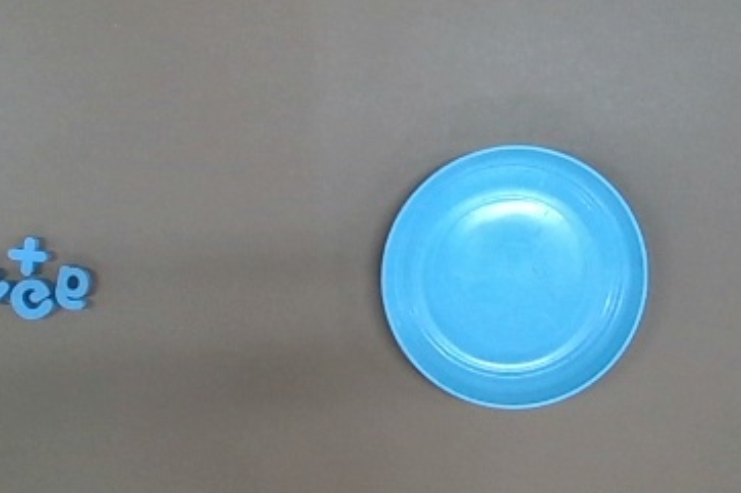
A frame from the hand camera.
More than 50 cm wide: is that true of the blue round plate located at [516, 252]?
nope

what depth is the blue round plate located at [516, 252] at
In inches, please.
23.8

